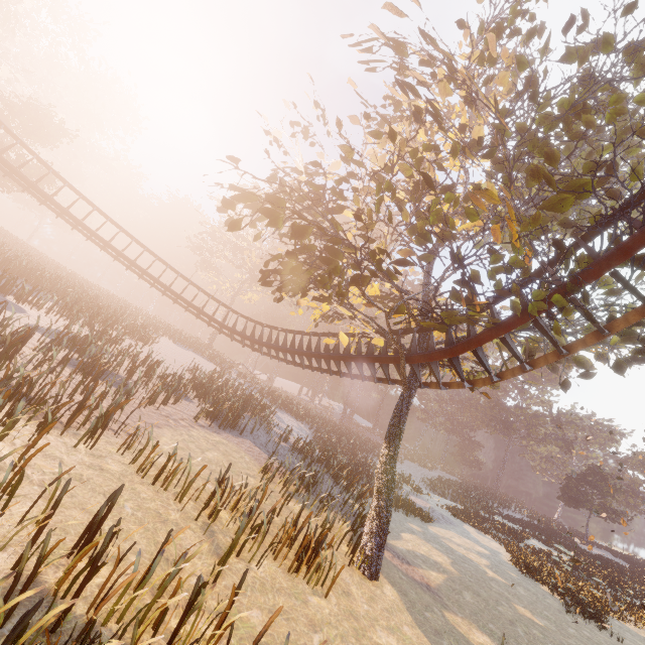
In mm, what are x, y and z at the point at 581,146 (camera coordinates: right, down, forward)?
(9093, -6186, 11344)

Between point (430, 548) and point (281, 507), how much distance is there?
10517 mm

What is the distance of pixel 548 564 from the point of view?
21.8m

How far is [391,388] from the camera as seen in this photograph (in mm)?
79625

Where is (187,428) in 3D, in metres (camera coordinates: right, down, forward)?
(-5.26, 4.15, 12.60)

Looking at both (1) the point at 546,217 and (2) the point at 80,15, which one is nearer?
(1) the point at 546,217

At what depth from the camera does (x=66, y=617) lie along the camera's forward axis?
4117mm

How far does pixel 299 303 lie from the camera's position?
41.3 feet

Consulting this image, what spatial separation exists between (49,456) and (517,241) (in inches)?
424

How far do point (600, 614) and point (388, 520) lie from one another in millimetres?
14462

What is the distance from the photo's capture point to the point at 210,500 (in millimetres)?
7621

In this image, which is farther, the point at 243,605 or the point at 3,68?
the point at 3,68

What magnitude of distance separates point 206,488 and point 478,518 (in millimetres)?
29222

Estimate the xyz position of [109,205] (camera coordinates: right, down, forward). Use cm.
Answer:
(-4854, -2674, 7344)

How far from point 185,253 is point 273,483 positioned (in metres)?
69.3

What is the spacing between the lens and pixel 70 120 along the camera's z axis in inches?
2025

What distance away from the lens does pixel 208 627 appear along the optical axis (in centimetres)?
485

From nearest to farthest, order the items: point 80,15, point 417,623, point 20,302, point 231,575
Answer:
point 231,575, point 417,623, point 20,302, point 80,15

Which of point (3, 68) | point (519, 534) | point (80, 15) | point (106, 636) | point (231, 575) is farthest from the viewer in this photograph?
point (80, 15)

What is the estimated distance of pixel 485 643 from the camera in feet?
32.6

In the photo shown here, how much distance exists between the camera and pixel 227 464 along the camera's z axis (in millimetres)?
11758

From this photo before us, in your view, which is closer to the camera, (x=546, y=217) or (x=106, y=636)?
(x=106, y=636)

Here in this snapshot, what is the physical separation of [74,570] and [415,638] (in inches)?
330
